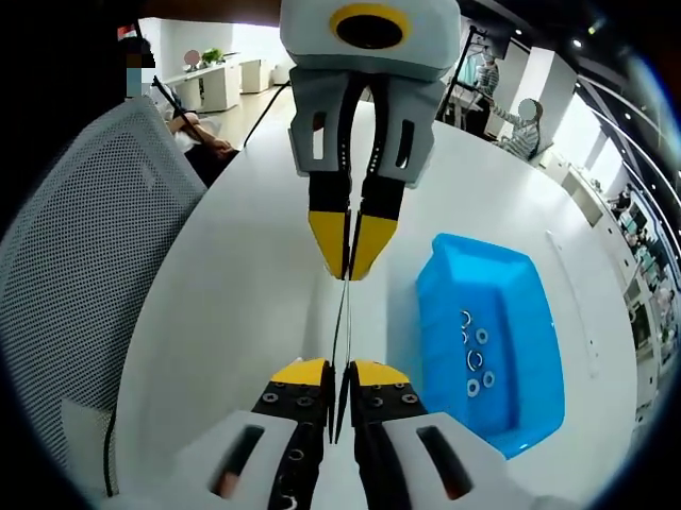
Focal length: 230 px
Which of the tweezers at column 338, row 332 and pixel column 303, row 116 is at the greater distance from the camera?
tweezers at column 338, row 332

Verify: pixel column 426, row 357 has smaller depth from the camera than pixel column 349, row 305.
yes

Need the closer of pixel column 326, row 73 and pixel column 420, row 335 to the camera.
pixel column 326, row 73

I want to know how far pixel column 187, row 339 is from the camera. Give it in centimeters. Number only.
13.3

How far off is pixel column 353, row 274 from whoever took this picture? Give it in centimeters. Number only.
14.0

